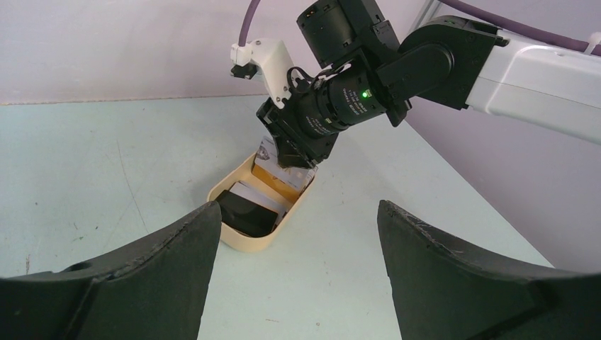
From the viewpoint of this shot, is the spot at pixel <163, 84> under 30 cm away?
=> no
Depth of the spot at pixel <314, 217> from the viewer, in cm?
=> 48.2 cm
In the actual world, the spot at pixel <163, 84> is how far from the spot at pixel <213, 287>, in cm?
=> 36.9 cm
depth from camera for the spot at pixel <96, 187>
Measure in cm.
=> 39.1 cm
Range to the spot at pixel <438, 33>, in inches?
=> 9.3 in
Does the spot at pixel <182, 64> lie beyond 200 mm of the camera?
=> yes
